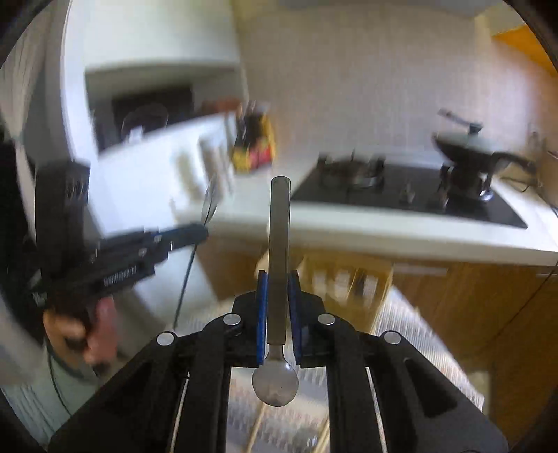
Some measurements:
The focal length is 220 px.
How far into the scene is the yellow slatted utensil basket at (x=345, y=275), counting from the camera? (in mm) 310
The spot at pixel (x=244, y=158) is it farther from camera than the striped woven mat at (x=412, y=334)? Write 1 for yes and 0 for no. 1
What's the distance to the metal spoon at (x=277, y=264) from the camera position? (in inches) 4.9
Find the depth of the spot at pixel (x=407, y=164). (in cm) 72.5
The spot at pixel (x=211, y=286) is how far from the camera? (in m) 0.800
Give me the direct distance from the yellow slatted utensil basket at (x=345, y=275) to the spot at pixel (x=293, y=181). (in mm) 450
